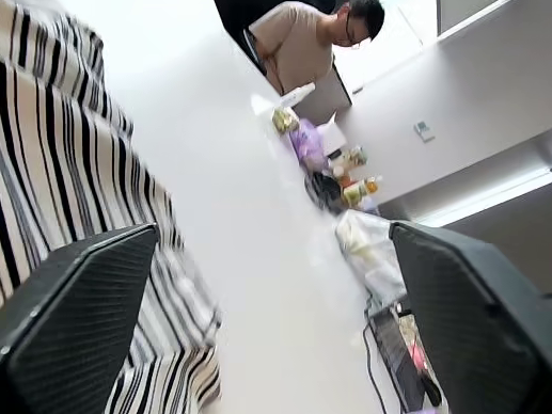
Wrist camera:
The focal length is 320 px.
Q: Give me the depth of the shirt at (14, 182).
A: 17.4 centimeters
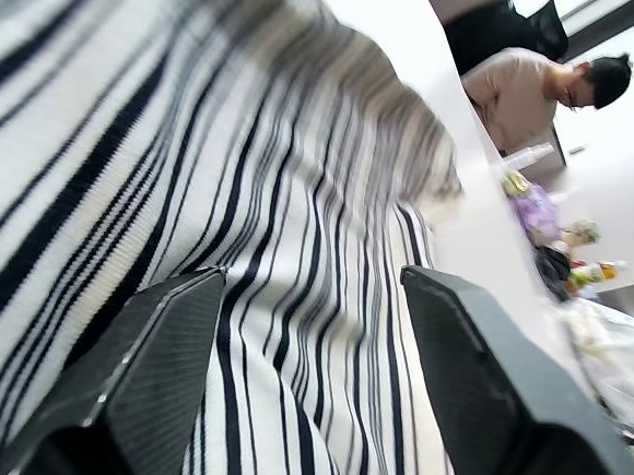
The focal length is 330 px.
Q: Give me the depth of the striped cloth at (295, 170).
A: 15.3 centimeters
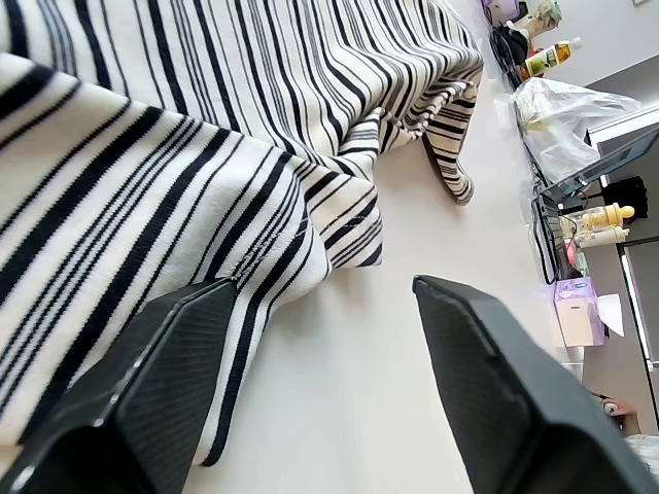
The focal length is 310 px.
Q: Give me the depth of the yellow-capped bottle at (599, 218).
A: 97.2 centimeters
